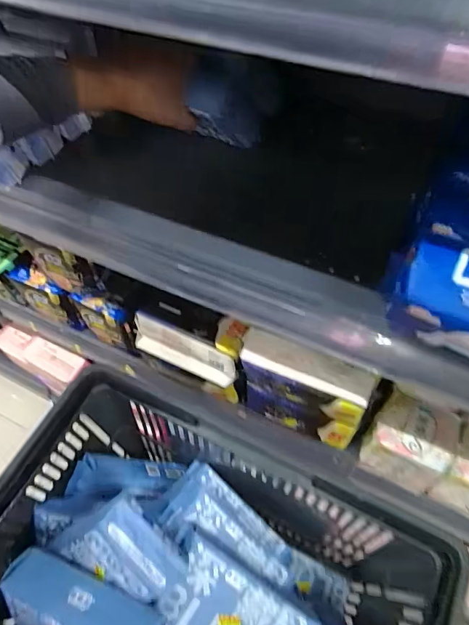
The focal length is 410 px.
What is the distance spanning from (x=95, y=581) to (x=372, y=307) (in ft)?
1.16

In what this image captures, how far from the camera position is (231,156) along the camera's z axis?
0.57 m

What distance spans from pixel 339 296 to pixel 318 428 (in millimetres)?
289

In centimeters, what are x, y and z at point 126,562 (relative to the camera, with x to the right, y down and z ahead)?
(-9.6, 22.5, 34.1)

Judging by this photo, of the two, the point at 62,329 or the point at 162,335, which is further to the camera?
the point at 62,329

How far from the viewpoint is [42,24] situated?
53.8cm

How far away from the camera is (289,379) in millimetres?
505

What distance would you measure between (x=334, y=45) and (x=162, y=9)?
9.6 centimetres

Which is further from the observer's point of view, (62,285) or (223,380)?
(62,285)

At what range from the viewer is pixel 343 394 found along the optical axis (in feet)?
1.58

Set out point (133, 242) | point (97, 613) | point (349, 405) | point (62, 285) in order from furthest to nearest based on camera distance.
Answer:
point (62, 285) > point (349, 405) > point (133, 242) > point (97, 613)

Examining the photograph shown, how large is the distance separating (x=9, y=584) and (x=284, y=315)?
35.5 centimetres

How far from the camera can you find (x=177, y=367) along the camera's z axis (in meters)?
0.63

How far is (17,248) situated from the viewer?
761 millimetres

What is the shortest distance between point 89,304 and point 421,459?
545mm

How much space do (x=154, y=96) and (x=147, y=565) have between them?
438 mm

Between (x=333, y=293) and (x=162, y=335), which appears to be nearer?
(x=333, y=293)

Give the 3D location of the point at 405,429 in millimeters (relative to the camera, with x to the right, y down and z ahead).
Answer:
(230, 161, 541)

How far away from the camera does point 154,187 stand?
604 mm

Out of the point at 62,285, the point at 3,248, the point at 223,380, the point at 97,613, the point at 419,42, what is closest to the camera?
the point at 419,42

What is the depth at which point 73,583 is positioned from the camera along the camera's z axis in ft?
1.14

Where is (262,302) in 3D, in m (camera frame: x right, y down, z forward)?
(0.027, -0.007, 0.392)

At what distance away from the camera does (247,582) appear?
0.38 metres
